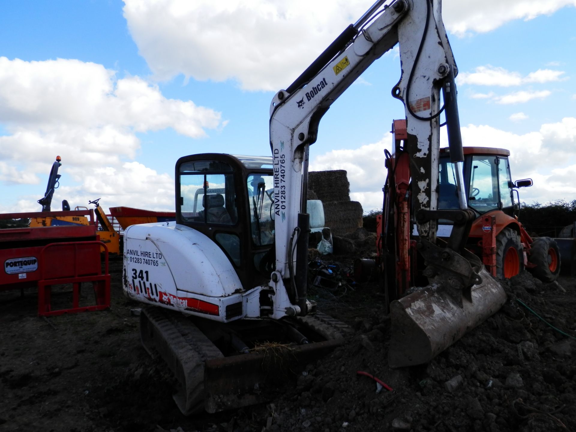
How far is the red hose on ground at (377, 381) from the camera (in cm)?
347.5
